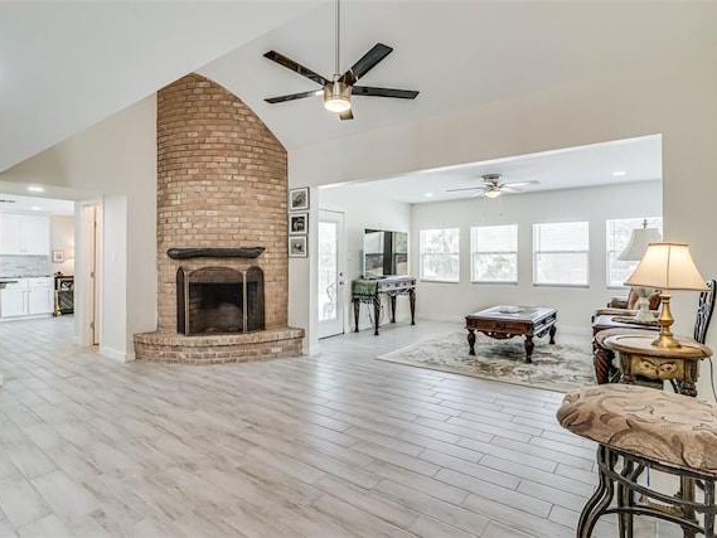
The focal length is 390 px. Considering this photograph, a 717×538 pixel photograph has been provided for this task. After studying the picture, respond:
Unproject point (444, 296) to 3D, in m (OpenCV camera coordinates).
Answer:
(1.90, 0.62, 8.72)

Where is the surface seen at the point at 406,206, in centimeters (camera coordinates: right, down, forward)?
(110, -145, 903)

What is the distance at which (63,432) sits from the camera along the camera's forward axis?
2961 millimetres

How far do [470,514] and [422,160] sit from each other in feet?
11.0

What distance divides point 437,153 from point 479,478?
10.2 feet

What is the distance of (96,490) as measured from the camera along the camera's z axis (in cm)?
222

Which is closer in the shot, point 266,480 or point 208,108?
point 266,480

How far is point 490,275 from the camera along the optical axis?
822cm

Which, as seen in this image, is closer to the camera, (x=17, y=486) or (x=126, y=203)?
(x=17, y=486)

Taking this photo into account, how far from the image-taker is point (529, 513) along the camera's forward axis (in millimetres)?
2037

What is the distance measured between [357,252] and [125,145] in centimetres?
405

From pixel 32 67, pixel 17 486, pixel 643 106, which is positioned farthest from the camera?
pixel 643 106

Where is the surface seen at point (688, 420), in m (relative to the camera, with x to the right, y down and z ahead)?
(1.16, 0.53, 1.38)

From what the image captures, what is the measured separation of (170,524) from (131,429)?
137 centimetres

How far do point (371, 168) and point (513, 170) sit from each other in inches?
96.9

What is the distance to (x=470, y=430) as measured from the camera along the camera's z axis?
3041 millimetres

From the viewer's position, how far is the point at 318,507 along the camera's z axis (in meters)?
2.09

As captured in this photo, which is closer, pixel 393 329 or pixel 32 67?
pixel 32 67

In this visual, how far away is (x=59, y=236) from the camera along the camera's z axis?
9900 mm

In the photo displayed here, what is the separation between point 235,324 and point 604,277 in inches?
247

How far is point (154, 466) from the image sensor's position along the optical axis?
248 centimetres

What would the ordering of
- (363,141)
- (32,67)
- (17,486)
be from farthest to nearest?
1. (363,141)
2. (17,486)
3. (32,67)

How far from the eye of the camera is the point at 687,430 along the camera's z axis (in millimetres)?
1322
